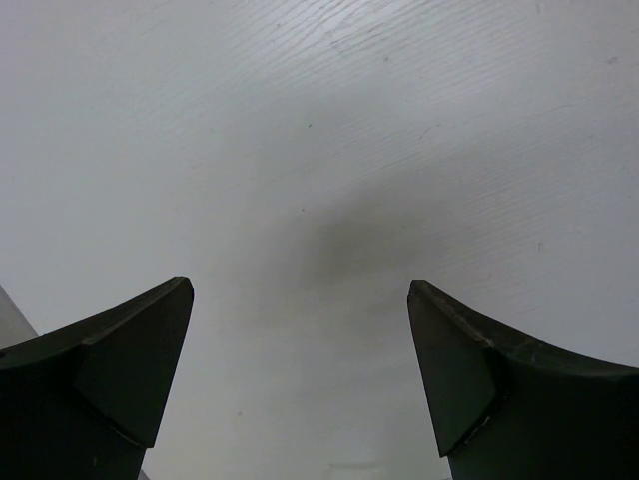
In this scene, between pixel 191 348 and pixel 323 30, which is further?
pixel 191 348

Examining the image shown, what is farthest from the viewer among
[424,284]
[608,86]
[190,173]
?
[190,173]

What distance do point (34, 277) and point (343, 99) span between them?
319mm

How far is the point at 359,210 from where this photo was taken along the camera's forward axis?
11.22 inches

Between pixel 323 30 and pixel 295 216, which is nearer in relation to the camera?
pixel 323 30

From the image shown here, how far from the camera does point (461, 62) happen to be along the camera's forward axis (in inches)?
9.42

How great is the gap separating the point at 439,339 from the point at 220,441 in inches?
14.25

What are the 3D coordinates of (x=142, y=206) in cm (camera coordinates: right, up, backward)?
(-13.5, 3.0, -31.1)

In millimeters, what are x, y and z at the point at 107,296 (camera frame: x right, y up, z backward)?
(-184, -47, -351)

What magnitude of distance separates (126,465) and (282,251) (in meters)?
0.215

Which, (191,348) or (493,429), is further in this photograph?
(191,348)

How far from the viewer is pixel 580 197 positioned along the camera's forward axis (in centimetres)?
25.8

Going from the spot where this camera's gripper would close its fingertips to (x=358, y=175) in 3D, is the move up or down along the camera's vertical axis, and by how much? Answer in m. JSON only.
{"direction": "up", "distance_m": 0.065}

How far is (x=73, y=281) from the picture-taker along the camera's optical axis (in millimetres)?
351

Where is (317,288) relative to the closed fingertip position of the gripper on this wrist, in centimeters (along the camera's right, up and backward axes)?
(0.9, -1.9, -16.6)

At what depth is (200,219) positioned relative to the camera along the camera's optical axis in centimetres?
30.8

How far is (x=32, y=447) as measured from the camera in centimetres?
6.9

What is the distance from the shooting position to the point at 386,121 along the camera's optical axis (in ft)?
0.851

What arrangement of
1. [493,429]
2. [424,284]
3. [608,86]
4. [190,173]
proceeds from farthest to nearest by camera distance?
[190,173], [608,86], [424,284], [493,429]

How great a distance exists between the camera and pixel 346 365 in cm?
34.0

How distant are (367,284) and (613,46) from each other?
0.212 m

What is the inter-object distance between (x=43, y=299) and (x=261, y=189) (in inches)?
9.66

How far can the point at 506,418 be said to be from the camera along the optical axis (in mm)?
75

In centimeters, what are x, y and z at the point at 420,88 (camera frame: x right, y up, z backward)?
(6.9, 9.9, -24.8)

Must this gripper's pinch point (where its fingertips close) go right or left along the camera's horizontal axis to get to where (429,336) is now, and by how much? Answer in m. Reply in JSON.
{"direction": "right", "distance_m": 0.042}

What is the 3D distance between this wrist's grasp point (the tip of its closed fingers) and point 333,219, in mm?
147

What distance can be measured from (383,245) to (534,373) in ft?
0.752
